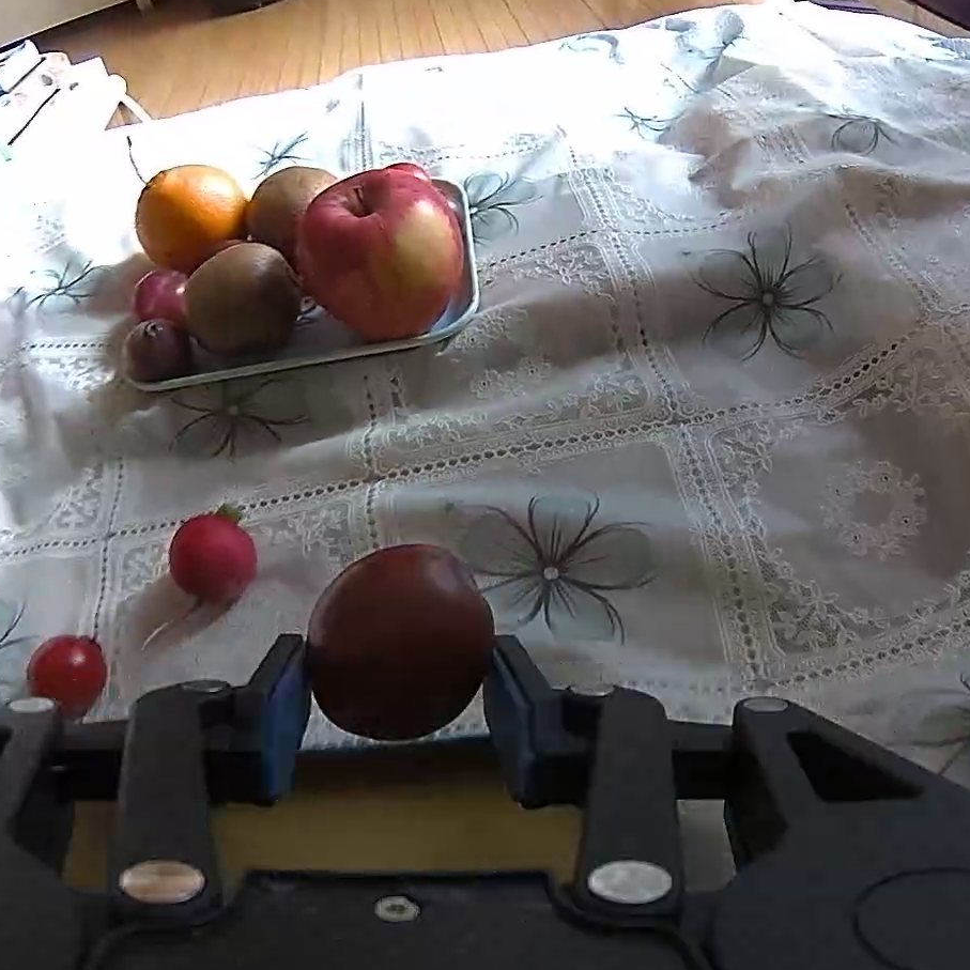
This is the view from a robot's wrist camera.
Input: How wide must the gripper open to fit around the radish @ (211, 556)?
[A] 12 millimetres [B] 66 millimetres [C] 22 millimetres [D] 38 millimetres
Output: [D] 38 millimetres
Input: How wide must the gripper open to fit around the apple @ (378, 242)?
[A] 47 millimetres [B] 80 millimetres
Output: [B] 80 millimetres
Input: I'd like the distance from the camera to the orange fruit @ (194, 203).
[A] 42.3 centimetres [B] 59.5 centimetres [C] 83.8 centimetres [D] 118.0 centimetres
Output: [A] 42.3 centimetres
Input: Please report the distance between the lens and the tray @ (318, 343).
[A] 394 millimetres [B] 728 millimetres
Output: [A] 394 millimetres
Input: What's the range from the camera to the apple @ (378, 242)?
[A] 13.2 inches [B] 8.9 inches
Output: [A] 13.2 inches
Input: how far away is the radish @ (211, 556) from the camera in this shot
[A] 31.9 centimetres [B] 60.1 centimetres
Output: [A] 31.9 centimetres
